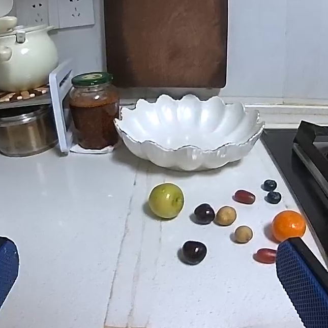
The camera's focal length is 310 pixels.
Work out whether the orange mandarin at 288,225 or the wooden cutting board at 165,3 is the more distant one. the wooden cutting board
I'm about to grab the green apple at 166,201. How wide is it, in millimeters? 49 mm
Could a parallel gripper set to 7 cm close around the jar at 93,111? no
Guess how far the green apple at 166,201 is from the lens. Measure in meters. 0.407 m
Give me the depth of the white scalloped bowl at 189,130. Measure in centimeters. 67.8 cm
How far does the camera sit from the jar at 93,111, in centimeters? 58.6 cm
